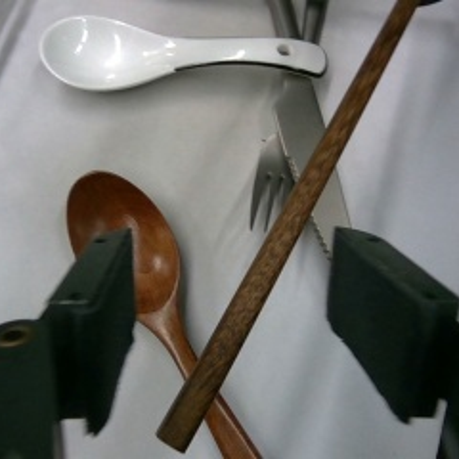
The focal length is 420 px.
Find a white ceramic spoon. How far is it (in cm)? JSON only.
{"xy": [119, 52], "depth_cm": 20.1}
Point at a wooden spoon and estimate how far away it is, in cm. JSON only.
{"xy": [113, 201], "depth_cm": 17.7}
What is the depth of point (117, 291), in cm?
8.3
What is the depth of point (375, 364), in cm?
7.9
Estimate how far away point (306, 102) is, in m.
0.184
